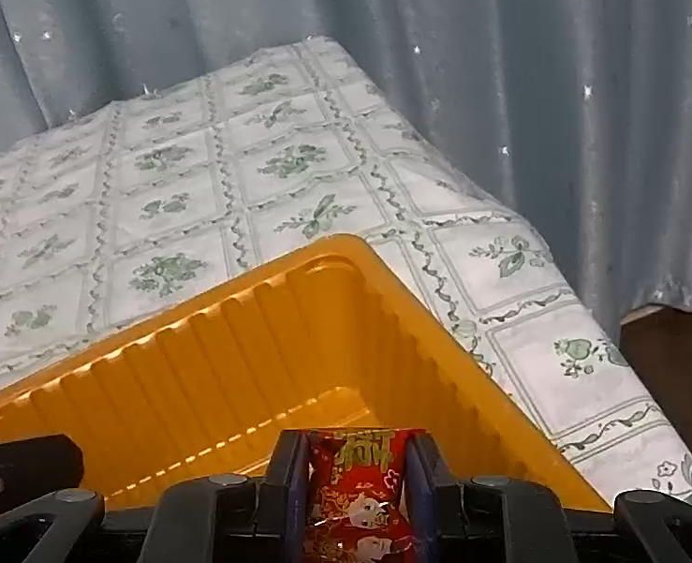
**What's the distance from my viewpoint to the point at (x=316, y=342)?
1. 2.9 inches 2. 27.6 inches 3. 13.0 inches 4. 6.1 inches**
3

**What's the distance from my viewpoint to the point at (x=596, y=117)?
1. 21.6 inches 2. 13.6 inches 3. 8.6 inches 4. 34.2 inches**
4

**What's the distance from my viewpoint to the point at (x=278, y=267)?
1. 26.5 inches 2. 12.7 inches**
2

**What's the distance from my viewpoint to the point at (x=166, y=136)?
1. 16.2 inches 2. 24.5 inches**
2

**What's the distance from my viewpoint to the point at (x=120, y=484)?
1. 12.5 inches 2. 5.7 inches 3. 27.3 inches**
1

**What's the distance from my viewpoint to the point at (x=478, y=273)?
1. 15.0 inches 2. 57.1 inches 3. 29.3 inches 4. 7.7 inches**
1

